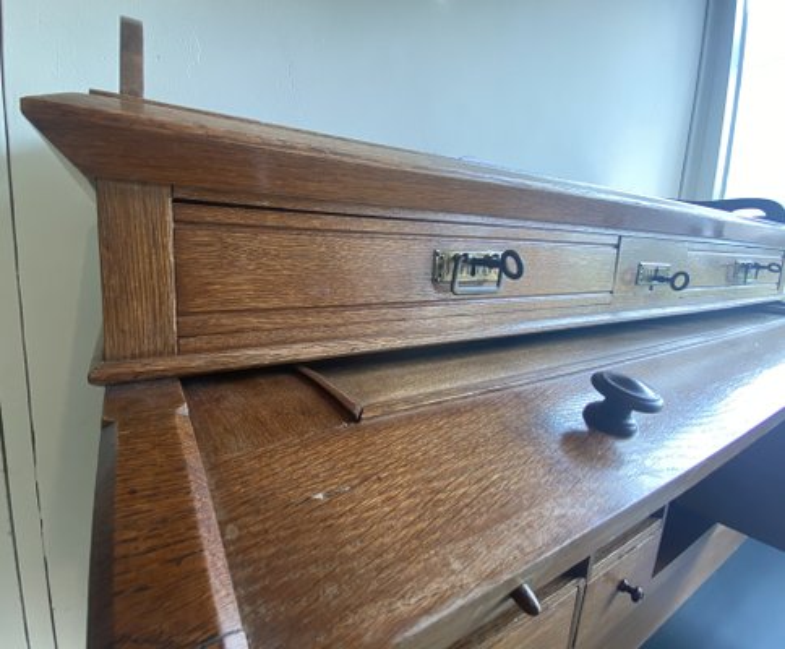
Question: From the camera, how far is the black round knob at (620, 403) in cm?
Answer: Roughly 34.6 centimeters.

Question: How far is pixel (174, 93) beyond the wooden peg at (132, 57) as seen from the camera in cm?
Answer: Roughly 12.6 centimeters.

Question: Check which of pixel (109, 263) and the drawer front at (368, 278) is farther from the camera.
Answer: The drawer front at (368, 278).

